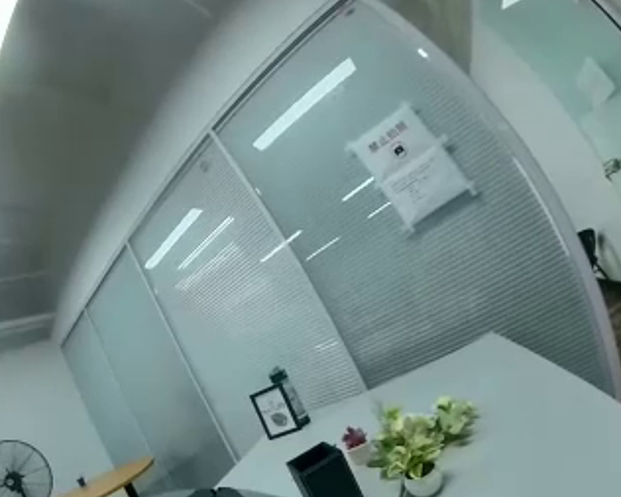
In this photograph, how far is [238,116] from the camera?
5.710 feet

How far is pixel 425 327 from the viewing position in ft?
4.396

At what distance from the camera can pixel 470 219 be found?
1297 millimetres

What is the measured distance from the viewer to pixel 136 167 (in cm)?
210.1

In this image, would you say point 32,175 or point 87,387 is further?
point 87,387

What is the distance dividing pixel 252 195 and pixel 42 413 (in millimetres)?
3530

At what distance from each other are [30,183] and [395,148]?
10.615 feet

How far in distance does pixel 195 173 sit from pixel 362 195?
1.061m

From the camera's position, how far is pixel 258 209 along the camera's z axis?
1.679 metres

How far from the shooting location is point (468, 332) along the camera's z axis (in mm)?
1270

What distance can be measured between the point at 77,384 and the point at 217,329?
2.666 m

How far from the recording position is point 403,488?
0.427 metres

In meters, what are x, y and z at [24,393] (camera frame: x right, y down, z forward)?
(-3.345, 1.532, 2.148)

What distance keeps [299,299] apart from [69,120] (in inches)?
104.98

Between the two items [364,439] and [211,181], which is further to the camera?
[211,181]

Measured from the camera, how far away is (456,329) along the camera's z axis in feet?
4.233

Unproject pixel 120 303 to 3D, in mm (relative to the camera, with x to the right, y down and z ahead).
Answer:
(-1625, 405, 2206)

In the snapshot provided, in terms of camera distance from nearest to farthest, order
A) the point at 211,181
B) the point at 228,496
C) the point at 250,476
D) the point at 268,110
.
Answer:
1. the point at 228,496
2. the point at 250,476
3. the point at 268,110
4. the point at 211,181

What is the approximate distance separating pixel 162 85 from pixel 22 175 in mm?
1726

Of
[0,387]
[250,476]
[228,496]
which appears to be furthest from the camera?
[0,387]

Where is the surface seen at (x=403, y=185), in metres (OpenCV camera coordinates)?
(0.410, -0.281, 1.397)

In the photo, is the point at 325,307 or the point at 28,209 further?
the point at 28,209

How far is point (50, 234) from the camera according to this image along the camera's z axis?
271.7 centimetres
